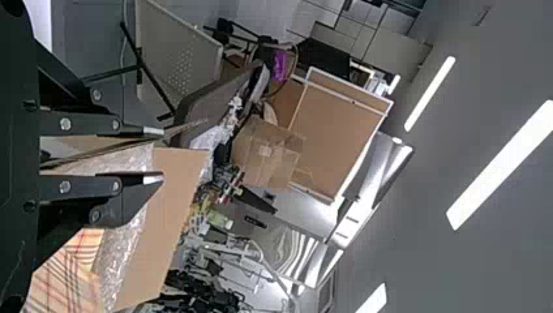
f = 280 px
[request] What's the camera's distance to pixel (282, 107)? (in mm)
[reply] around 2882mm
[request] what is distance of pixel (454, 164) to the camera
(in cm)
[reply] around 290.6cm
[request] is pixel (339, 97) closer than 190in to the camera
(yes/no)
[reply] yes
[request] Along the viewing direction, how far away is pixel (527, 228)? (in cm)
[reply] around 170.6cm
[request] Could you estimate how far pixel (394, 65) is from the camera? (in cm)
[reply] around 609.5cm
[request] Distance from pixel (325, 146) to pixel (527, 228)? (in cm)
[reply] around 175.4cm
